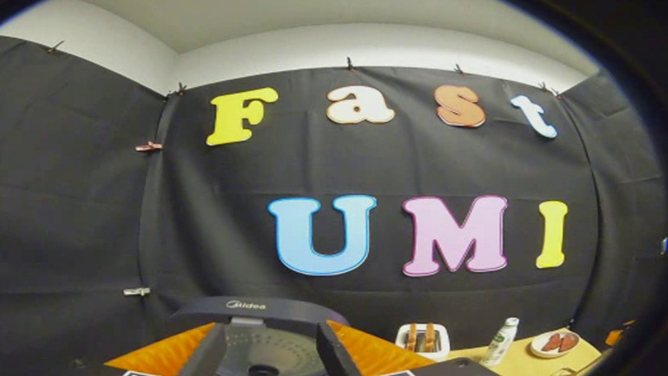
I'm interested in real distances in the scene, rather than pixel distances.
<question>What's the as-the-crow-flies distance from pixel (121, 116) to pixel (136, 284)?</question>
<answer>My estimate is 81.5 cm.</answer>
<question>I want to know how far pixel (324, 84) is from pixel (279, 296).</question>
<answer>Best guess: 91.3 cm.</answer>
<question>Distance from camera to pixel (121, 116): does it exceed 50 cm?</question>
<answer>yes</answer>
